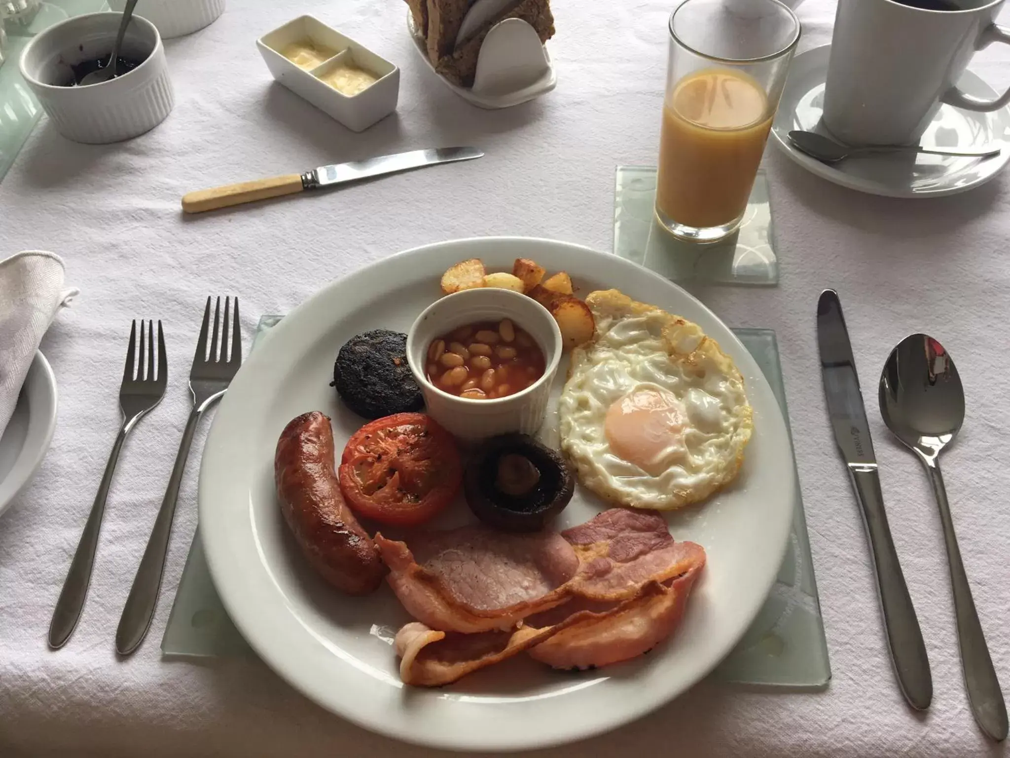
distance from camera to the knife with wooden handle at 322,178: 66.7 cm
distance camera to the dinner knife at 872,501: 51.3 cm
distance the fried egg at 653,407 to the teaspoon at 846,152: 23.0 cm
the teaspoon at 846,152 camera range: 64.6 cm
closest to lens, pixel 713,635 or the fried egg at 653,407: pixel 713,635
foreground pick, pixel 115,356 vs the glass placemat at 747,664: the glass placemat at 747,664
